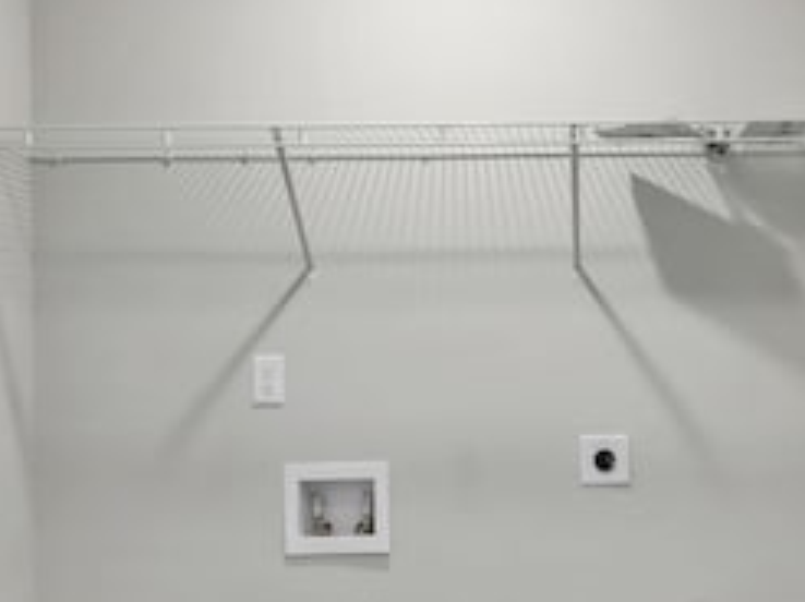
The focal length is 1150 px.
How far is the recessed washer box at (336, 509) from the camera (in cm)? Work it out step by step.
Endpoints: (283, 507), (389, 507)
Physical span ≈ 25.3 cm
Apparent span = 389 - 283 = 106 px
Depth = focal length * physical span / apparent span = 1150 * 25.3 / 106 = 274.5 cm
